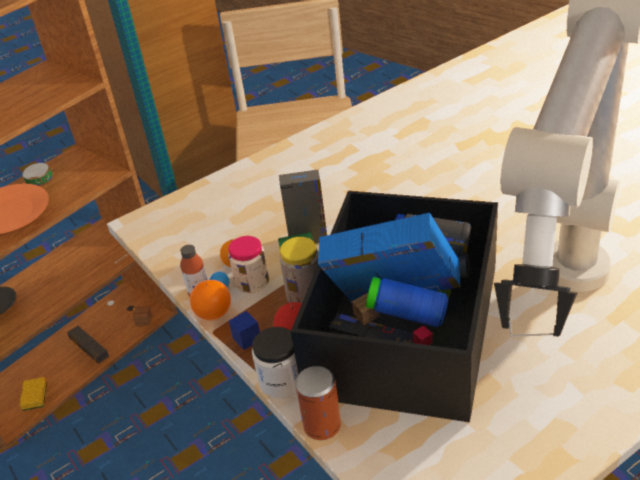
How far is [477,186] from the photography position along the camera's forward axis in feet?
6.240

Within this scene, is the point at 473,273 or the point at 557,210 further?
the point at 473,273

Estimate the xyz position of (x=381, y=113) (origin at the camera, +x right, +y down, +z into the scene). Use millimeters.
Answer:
(166, -340, 2197)

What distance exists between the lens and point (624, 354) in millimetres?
1471

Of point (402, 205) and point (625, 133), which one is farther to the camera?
point (625, 133)

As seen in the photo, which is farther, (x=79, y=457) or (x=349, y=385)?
(x=79, y=457)

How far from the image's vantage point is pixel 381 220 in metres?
1.670

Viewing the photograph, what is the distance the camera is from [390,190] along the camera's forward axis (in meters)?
1.925

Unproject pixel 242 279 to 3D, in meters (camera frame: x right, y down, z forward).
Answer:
(-0.159, 0.081, 1.671)

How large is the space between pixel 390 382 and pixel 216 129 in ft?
6.980

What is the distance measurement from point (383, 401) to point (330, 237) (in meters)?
0.304

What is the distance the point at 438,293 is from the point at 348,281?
17.5 cm

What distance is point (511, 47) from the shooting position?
2408mm

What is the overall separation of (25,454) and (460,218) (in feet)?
5.479

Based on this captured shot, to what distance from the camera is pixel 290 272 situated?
1.586 metres

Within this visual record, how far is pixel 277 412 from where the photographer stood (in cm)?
146.0

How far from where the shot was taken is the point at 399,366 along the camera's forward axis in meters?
1.347
